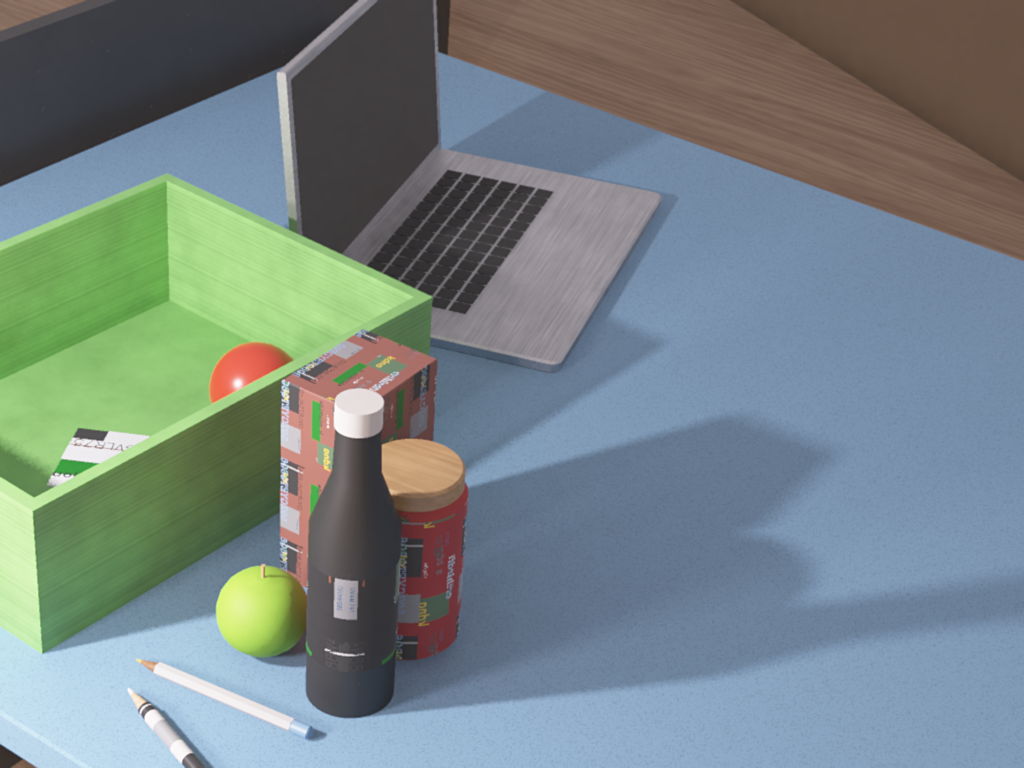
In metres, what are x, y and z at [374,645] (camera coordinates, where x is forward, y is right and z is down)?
(1.330, -0.090, 0.170)

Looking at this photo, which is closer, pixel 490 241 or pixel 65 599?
pixel 65 599

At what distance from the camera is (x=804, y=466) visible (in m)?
1.65

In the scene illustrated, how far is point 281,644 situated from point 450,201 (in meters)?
0.70

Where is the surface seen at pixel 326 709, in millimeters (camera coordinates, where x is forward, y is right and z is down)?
(1357, -123, 216)

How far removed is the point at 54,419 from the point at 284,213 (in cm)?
41.1

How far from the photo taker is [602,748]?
1349mm

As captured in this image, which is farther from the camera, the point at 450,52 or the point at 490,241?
the point at 450,52

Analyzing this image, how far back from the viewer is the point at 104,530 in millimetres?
1394

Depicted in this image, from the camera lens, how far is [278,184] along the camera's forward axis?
2014 millimetres

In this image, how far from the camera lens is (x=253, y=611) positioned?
4.492ft

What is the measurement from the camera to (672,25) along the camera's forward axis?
4442mm

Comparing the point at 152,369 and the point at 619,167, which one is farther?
the point at 619,167

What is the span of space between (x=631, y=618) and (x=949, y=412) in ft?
1.37

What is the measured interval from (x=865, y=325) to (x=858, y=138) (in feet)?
7.29

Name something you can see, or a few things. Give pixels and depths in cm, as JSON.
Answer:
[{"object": "pencil", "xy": [229, 699], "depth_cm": 135.4}, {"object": "laptop", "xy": [444, 207], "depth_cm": 196.7}]

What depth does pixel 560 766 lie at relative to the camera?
1332 mm

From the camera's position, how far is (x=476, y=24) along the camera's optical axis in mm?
4371
